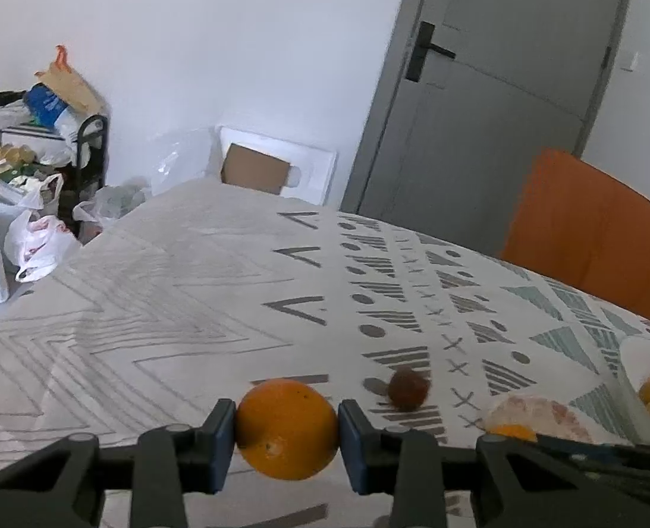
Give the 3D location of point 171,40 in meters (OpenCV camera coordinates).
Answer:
(-0.567, -0.878, 1.478)

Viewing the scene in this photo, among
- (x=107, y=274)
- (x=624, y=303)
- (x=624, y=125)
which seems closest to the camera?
(x=107, y=274)

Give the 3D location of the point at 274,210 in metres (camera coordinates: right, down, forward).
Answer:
(-0.053, -0.057, 0.462)

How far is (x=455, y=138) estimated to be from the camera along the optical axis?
63.56 inches

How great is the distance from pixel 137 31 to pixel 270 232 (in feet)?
5.027

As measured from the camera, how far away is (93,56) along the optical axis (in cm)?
148.8

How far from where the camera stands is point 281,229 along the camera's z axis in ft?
1.380

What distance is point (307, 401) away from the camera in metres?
0.130

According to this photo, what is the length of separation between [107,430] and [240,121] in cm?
159.3

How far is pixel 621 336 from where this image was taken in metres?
0.436

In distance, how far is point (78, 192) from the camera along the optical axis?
1521 mm

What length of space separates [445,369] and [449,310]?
8.5 cm

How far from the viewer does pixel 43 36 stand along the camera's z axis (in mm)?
1429

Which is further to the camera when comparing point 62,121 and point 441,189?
point 441,189

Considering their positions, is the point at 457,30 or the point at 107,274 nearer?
the point at 107,274

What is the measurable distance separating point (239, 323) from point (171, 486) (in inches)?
8.10

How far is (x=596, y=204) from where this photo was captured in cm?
76.7

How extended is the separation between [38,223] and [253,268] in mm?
1272

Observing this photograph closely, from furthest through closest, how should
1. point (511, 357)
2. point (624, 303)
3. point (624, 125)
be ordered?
point (624, 125), point (624, 303), point (511, 357)

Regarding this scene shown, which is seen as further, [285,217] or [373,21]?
[373,21]

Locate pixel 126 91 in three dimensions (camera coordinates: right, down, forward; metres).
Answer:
(-0.777, -0.715, 1.561)

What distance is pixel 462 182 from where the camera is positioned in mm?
1687

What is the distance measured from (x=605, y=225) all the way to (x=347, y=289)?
0.711 metres
